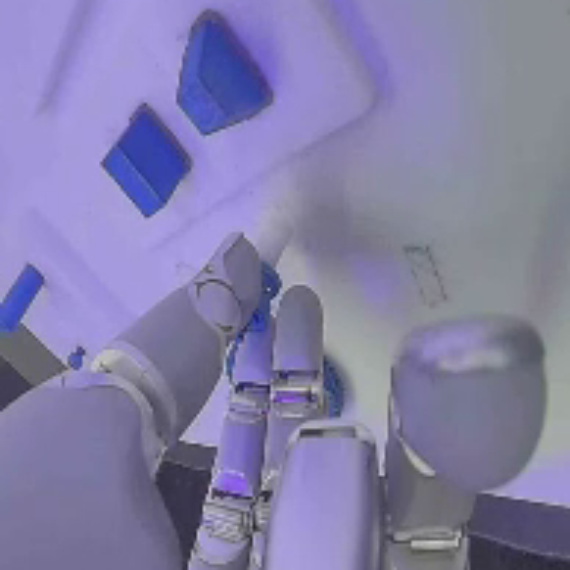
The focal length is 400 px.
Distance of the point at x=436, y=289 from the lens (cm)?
approximately 13.2 cm
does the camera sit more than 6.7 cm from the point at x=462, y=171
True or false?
true
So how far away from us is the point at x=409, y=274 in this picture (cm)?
approximately 13.3 cm
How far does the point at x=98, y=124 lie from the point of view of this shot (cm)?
approximately 13.6 cm
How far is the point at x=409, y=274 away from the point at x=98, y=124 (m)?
approximately 0.115 m
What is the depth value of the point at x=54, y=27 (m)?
approximately 0.109 m
